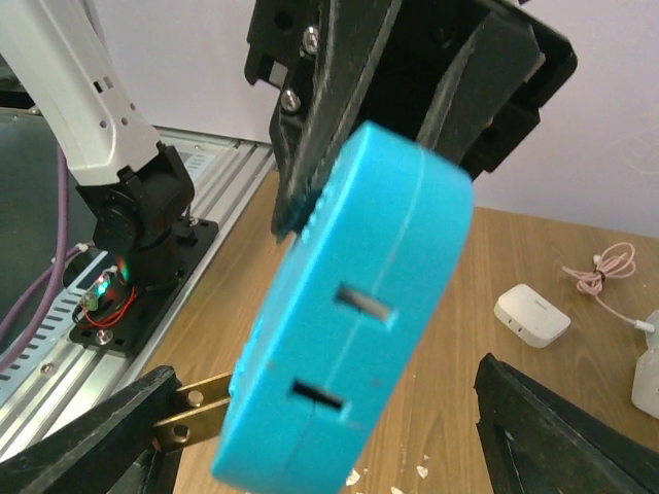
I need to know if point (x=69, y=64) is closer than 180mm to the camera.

Nope.

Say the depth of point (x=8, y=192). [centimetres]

54.1cm.

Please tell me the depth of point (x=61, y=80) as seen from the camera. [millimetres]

279mm.

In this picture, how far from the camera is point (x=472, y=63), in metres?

0.100m.

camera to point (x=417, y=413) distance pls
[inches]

13.8in.

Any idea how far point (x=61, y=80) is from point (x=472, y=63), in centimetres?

29.6cm.

